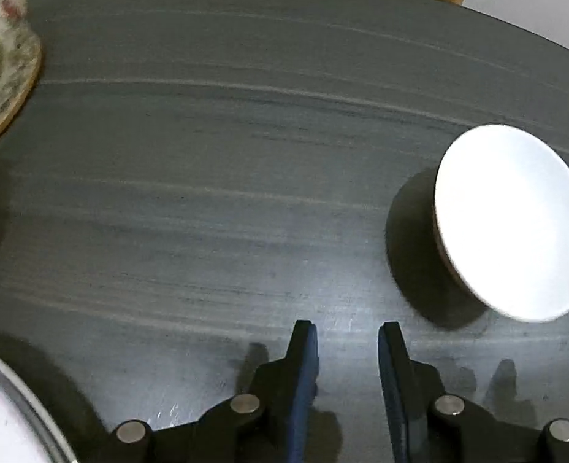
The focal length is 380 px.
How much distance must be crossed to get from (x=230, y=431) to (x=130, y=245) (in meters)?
0.156

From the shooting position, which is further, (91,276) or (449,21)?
(449,21)

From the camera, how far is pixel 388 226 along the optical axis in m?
0.217

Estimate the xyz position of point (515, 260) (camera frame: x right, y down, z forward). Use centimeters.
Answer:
(14.0, 1.8, 19.7)

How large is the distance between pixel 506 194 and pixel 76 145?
0.913ft

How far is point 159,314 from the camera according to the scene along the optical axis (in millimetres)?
194

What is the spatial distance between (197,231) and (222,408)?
0.140 metres

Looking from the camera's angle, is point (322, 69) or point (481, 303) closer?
point (481, 303)

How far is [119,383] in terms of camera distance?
0.592ft

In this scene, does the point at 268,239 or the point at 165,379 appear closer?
the point at 165,379

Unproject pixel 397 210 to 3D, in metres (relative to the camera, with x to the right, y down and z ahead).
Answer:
(0.068, -0.012, 0.220)

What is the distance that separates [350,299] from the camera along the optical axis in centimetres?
20.2

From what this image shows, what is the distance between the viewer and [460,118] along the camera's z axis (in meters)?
0.246

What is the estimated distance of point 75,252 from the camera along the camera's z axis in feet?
0.657

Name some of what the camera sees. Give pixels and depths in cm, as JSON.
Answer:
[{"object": "dark grey streaked table", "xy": [205, 188], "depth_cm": 21.7}, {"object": "plain white bowl", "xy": [515, 225], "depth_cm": 20.2}]

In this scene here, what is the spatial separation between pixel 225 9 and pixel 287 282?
22.0 cm

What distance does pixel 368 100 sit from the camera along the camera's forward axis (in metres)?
0.244

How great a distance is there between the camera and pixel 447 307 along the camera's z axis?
203 millimetres
